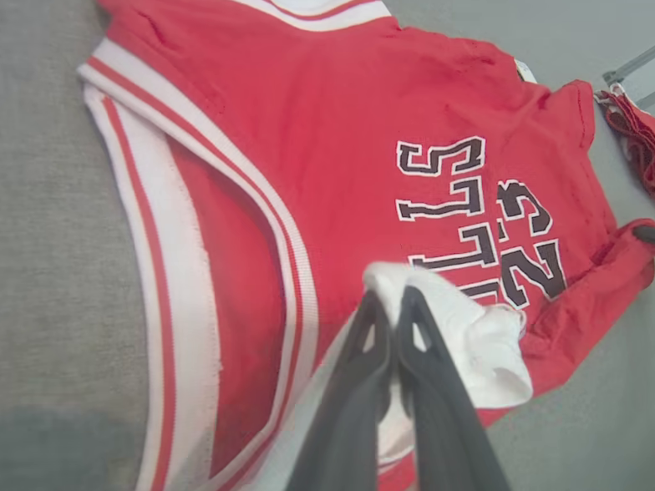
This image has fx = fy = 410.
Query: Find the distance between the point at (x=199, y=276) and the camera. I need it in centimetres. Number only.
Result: 16.1
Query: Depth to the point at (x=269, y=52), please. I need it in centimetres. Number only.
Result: 20.0
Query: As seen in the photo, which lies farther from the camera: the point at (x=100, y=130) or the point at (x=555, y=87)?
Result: point at (x=555, y=87)
